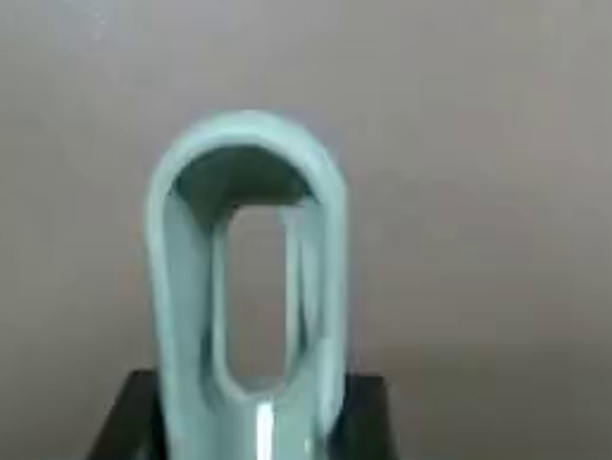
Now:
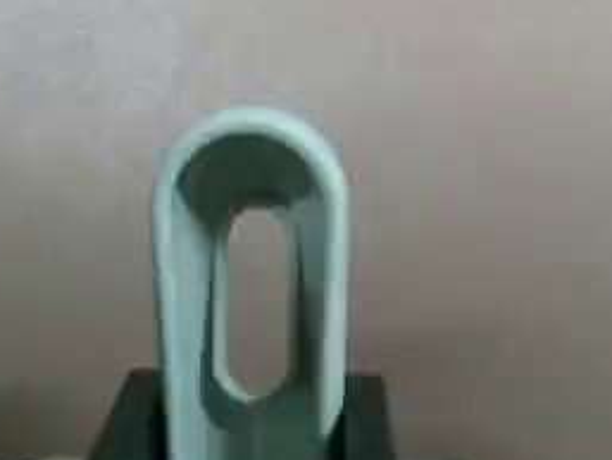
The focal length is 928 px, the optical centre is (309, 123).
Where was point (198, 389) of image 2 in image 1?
moved
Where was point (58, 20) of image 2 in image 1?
[93, 165]
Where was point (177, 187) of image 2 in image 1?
moved
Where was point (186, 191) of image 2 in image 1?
moved
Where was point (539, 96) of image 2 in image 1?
[500, 272]
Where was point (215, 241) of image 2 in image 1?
moved
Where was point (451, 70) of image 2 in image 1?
[427, 242]
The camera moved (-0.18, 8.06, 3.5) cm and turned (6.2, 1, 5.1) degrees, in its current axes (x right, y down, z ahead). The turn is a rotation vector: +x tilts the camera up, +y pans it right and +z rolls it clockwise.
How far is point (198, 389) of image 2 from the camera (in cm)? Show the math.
Same point in image 1: it moved, so can't triangulate
Depth by eye ≈ 14.7 cm
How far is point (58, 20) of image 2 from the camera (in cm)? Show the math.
Same point in image 1: (93, 165)
Lens distortion: small
Corrected for the turn = (93, 165) rotated by (-6.2, -1, -5.1) degrees = (82, 287)
Parallax in y = 287 - 20 = 267 px
Pixels from centre = 287 - 123 = 164 px
Depth = (focal length · move down - pixels from centre · move ahead) / parallax = (928 · 8.06 - 164 · 3.5) / 267 = (7479.68 - 574) / 267 = 6905.68 / 267 = 25.9 cm
